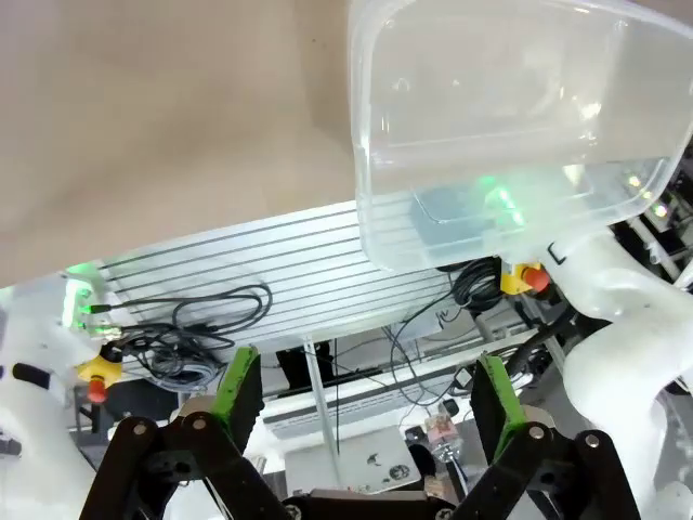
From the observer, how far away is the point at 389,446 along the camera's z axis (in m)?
0.908

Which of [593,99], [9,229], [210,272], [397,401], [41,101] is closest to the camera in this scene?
[41,101]

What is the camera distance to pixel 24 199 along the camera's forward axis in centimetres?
26.0

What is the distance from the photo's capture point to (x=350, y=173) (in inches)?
13.62

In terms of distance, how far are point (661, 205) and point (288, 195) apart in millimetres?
1931

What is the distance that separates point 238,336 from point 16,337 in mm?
416

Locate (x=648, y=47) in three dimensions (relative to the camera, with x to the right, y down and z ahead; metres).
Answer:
(0.333, -0.242, 0.290)

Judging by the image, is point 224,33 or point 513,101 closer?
point 224,33

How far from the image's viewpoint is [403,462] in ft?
2.886

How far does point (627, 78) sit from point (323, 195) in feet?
1.196

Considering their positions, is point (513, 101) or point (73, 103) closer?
point (73, 103)

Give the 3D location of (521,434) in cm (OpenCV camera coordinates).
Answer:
(5.1, 5.0, 10.0)

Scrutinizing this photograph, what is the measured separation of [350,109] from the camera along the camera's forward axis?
0.293m

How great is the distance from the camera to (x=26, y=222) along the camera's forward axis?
27.6 centimetres

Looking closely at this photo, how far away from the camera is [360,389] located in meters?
0.834

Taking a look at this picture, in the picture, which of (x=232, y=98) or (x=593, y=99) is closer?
(x=232, y=98)

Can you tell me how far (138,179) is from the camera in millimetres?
288

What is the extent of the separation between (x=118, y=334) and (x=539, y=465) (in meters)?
0.621

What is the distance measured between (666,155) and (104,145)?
69.7 centimetres

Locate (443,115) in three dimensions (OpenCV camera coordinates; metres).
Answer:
(0.085, -0.132, 0.320)

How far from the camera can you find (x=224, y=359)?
2.504 ft

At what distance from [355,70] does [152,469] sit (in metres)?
0.273

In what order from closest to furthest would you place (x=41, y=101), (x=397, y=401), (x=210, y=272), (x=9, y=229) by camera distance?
(x=41, y=101) < (x=9, y=229) < (x=210, y=272) < (x=397, y=401)
